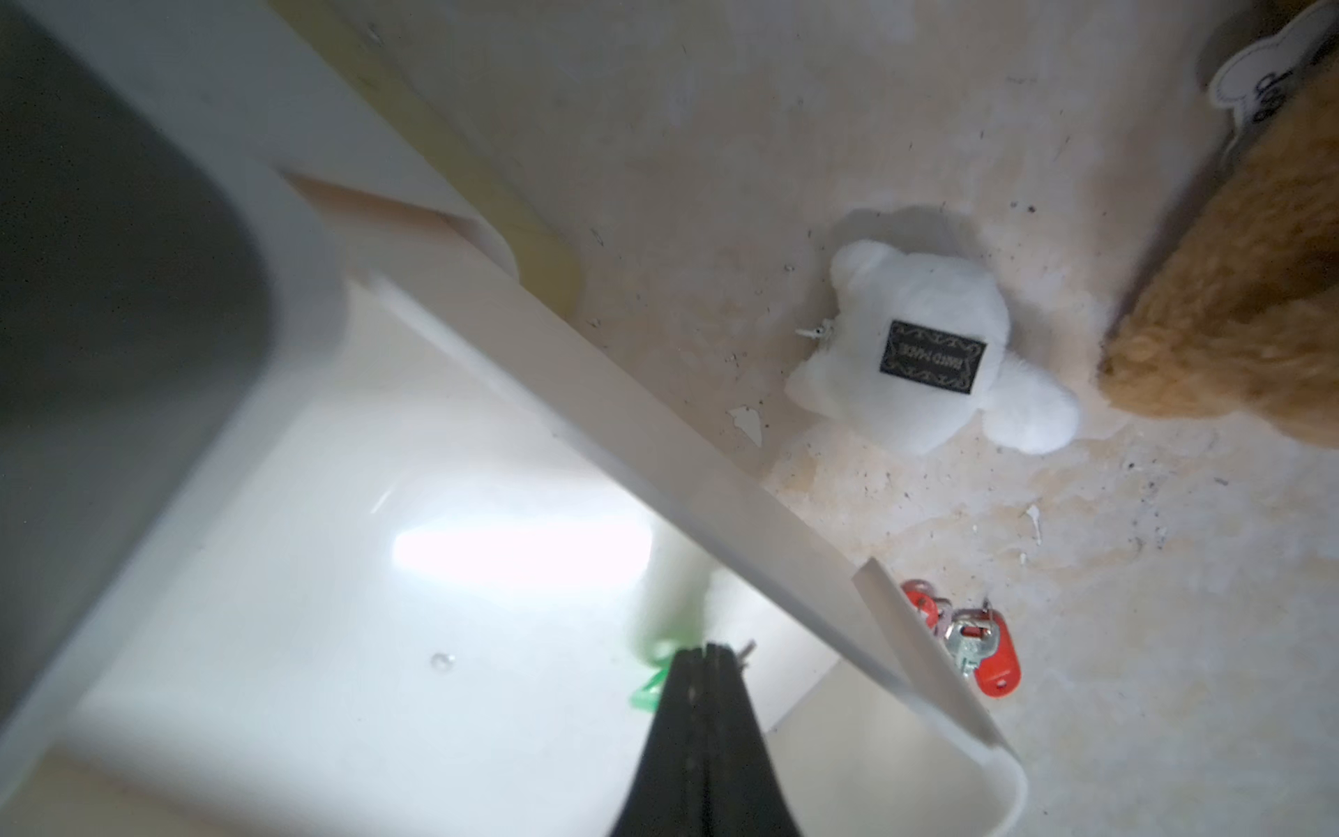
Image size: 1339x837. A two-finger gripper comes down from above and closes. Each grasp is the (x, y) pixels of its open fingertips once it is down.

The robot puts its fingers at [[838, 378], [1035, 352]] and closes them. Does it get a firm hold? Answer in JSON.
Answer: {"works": false, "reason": "finger_hits_object"}

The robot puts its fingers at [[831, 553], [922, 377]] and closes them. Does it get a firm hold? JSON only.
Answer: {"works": false, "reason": "finger_hits_object"}

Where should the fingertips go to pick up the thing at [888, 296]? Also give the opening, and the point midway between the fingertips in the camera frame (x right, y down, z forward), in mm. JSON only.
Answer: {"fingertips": [[881, 467], [985, 242]], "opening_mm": 90, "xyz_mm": [96, -18, 188]}

